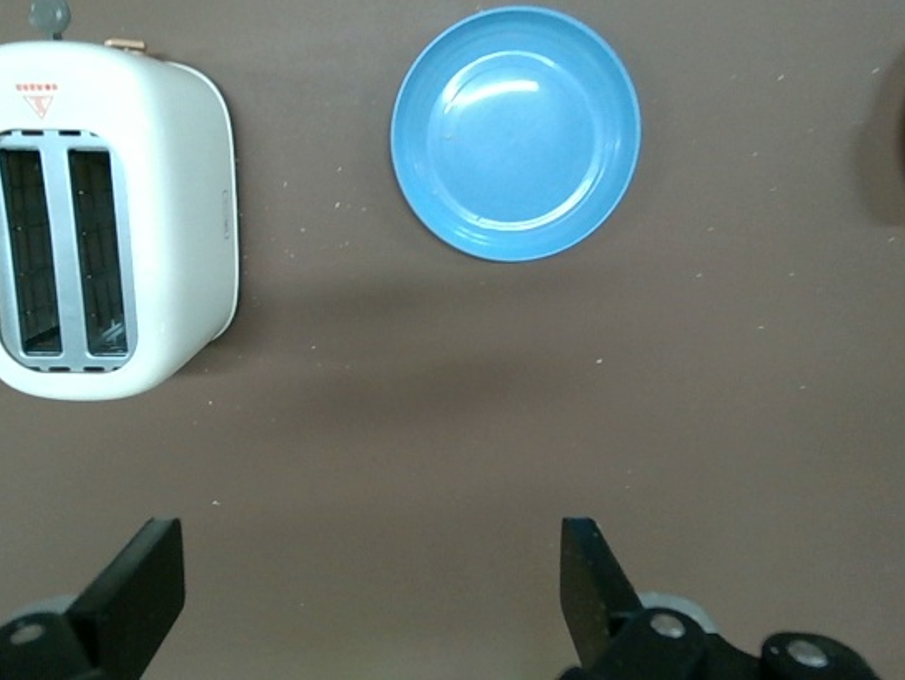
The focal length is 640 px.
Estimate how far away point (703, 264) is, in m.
0.563
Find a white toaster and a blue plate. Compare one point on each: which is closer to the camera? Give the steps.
White toaster: at (90, 150), depth ≈ 38.4 cm
Blue plate: at (517, 120), depth ≈ 52.6 cm
Depths: 38.4 < 52.6
Closer: white toaster
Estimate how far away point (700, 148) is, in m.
0.540
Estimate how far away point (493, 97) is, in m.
0.522
